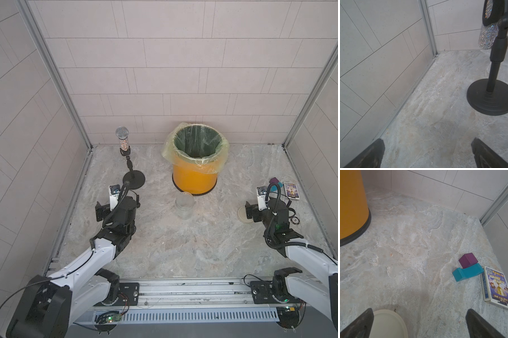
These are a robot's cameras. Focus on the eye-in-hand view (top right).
**What depth would a depth sensor at the camera report for the black stand located at (x=491, y=99)?**
The camera is separated from the black stand located at (x=491, y=99) by 239 millimeters.

**Is the black stand located at (x=491, y=99) to your left, gripper-wise? True or false?**
False

